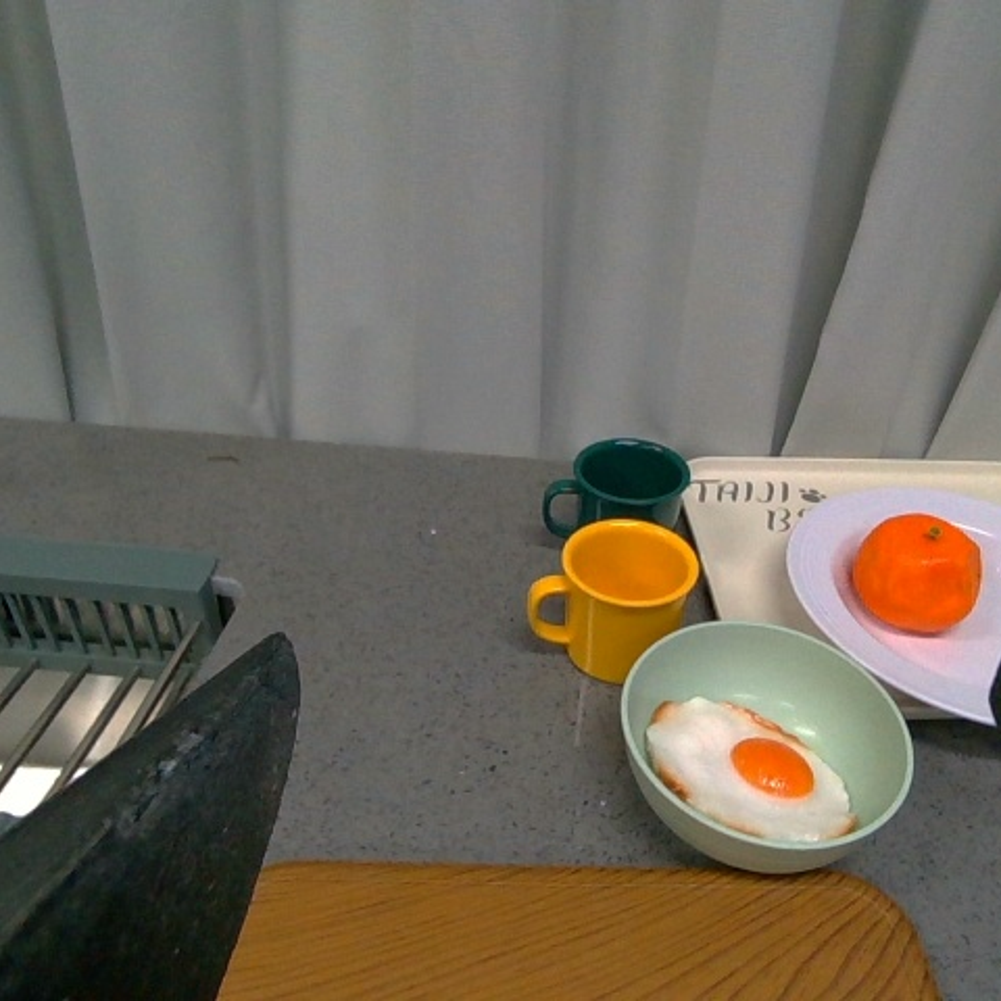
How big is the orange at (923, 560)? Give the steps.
True size ≈ 7.1 cm
Endpoints: (895, 627), (941, 519)
Size in pixels = √((941 - 895)² + (627 - 519)²) = 117 px
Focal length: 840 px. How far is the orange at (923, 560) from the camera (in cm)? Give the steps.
Depth = focal length × true size / size in pixels = 840 × 7.1 / 117 = 51.0 cm
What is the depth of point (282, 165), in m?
0.567
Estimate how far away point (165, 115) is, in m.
0.549
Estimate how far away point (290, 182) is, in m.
0.572
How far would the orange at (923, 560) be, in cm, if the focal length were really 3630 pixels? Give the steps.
Depth = focal length × true size / size in pixels = 3630 × 7.1 / 117 = 220.3 cm
